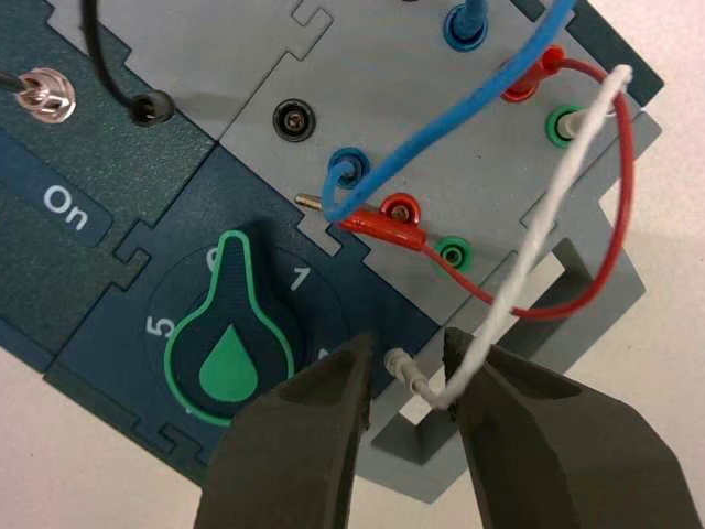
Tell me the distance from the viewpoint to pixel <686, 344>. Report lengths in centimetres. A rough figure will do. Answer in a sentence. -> Measured from the camera, pixel <686, 344> is 25 cm away.
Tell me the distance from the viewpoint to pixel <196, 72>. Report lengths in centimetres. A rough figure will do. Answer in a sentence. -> Measured from the camera, pixel <196, 72> is 15 cm away.
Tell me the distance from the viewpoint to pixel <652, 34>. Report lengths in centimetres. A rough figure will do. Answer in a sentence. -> Measured from the camera, pixel <652, 34> is 22 cm away.
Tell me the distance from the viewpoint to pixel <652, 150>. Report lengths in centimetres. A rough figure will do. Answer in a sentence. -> Measured from the camera, pixel <652, 150> is 23 cm away.
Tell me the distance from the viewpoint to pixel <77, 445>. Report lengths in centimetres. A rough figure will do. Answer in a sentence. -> Measured from the camera, pixel <77, 445> is 29 cm away.
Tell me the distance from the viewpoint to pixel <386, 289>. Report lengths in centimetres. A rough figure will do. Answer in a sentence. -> Measured from the camera, pixel <386, 289> is 16 cm away.
